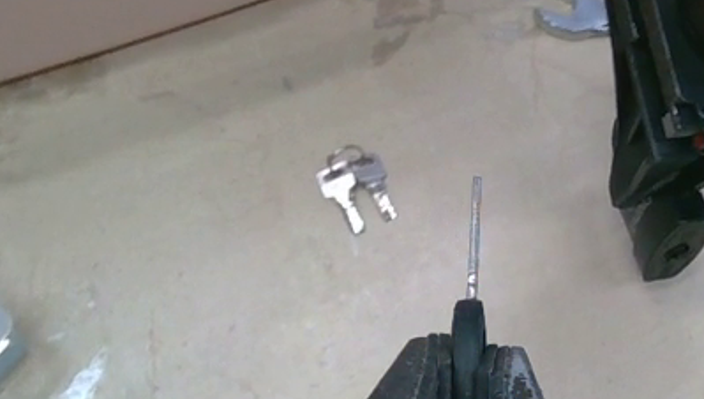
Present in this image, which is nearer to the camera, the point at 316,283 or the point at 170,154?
the point at 316,283

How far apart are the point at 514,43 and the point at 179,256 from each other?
238 millimetres

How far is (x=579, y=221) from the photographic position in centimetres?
41.4

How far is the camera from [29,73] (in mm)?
447

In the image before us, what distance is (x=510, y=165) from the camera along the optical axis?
0.432m

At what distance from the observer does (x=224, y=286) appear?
395mm

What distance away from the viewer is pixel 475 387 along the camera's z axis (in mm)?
124

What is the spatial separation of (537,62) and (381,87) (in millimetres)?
100

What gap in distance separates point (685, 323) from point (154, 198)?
28.8 centimetres

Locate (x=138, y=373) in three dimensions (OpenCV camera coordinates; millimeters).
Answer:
(-96, 81, 374)

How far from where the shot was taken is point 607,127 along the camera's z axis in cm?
44.5

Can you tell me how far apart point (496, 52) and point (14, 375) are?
1.020ft

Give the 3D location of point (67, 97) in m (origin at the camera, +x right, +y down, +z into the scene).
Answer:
(-0.149, -0.054, 0.450)

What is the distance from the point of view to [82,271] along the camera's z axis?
0.400 meters

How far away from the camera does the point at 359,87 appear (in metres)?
0.457

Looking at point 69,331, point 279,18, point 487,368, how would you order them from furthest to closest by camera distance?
1. point 279,18
2. point 69,331
3. point 487,368

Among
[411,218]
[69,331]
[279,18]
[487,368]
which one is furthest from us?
[279,18]

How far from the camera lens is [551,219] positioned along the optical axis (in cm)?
41.4

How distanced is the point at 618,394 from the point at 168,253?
238mm

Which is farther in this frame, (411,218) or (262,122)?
(262,122)

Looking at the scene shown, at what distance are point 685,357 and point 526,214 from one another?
11.6 cm

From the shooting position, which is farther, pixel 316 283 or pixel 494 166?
pixel 494 166

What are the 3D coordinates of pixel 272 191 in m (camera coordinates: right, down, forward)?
(-0.040, -0.004, 0.422)
